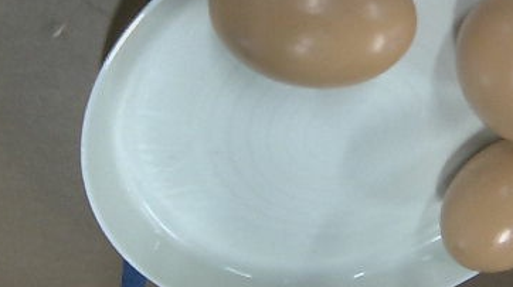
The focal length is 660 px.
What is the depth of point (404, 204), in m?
0.273
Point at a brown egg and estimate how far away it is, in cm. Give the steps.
Location: (312, 10)
Endpoints: (210, 11), (414, 11)
Size in the image = 414 − 210 = 204 px
Physical size ≈ 5.8 cm
Distance = focal length × physical size ÷ size in the image = 660 × 5.8 ÷ 204 = 18.8 cm
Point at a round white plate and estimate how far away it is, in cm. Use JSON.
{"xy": [265, 198], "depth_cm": 25.8}
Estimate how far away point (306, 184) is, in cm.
25.7
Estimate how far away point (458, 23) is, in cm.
22.0
